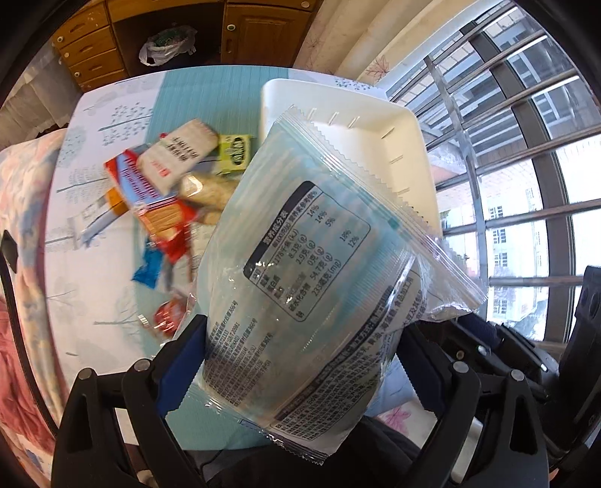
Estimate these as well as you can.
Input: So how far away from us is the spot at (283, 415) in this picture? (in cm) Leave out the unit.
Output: 8.8
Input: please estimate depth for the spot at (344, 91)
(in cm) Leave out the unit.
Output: 26.3
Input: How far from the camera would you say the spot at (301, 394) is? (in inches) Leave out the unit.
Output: 3.3
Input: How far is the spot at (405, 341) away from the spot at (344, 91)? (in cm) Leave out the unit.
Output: 32.0
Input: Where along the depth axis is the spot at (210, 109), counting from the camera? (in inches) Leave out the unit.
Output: 11.6
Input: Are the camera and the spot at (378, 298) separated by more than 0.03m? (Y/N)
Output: Y
